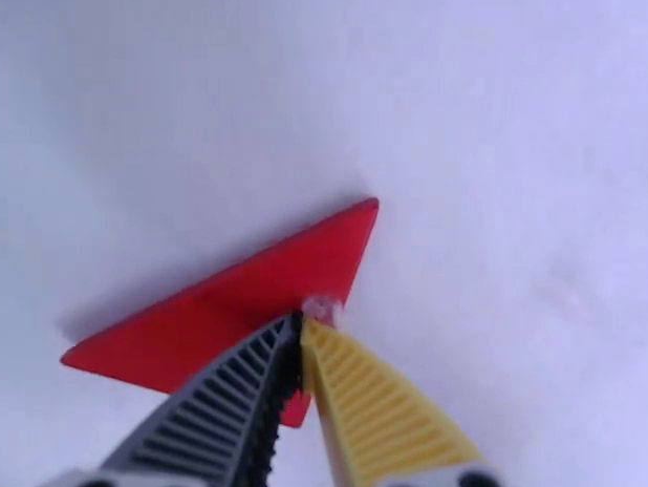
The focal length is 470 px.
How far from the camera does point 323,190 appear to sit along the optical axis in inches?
4.62

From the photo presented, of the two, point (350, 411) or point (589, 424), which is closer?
point (350, 411)

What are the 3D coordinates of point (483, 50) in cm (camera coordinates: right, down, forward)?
(3.5, -4.3, 10.5)

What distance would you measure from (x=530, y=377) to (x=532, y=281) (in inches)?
1.16

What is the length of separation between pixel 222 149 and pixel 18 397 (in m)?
0.10

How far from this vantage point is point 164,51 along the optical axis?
108 millimetres

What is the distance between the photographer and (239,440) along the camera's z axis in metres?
0.09

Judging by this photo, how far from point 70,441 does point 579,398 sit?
152mm

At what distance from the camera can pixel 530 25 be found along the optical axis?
10.3 cm

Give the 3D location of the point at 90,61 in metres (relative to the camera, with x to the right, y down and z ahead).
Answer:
(-0.053, -0.041, 0.109)

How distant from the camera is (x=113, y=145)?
0.12m

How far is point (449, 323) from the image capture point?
0.421 feet

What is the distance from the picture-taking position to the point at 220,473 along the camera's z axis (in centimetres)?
7.8

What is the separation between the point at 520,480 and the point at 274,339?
0.305ft

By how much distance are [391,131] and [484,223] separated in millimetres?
33

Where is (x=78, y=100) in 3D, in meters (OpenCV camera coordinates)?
(-0.058, -0.033, 0.112)

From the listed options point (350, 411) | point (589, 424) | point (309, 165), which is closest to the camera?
point (350, 411)

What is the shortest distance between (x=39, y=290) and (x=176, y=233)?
4.3 centimetres

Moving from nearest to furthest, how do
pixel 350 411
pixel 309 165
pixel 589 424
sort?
pixel 350 411
pixel 309 165
pixel 589 424

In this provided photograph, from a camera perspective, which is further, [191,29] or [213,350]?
[213,350]

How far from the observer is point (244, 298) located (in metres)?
0.12

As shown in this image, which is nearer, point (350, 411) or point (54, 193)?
point (350, 411)

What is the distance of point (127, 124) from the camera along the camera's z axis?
114 mm
